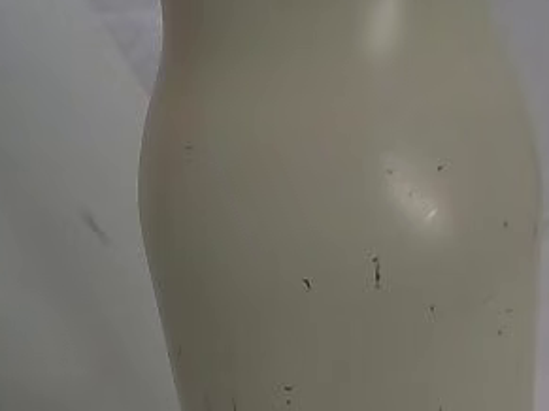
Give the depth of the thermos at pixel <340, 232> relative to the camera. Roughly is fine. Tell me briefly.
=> Depth: 4 inches.
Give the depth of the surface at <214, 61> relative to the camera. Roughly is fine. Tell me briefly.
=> Depth: 4 inches.
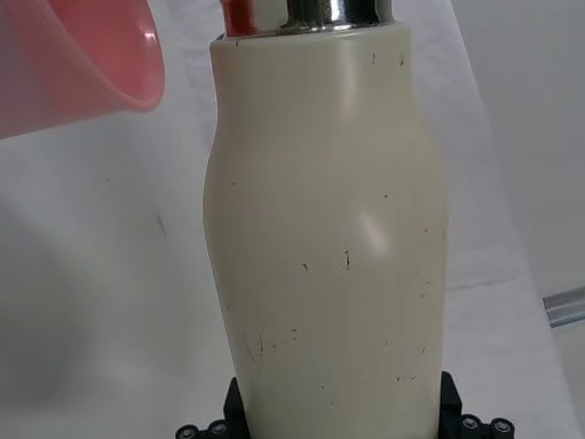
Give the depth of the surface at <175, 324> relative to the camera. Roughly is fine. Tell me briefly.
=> Depth: 11 inches.
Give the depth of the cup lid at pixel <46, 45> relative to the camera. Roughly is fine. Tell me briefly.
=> Depth: 4 inches.
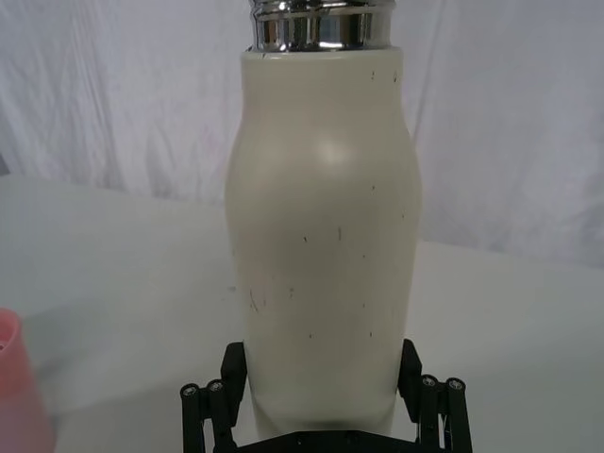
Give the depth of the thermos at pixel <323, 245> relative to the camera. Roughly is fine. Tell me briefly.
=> Depth: 4 inches.
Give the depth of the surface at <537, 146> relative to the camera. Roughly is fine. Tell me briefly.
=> Depth: 16 inches.
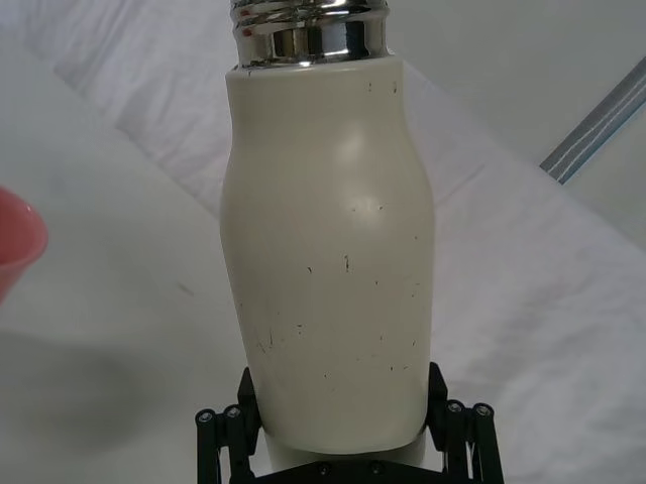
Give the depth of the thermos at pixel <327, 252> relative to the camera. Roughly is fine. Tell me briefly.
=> Depth: 4 inches.
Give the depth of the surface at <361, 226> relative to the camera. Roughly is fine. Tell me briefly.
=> Depth: 4 inches.
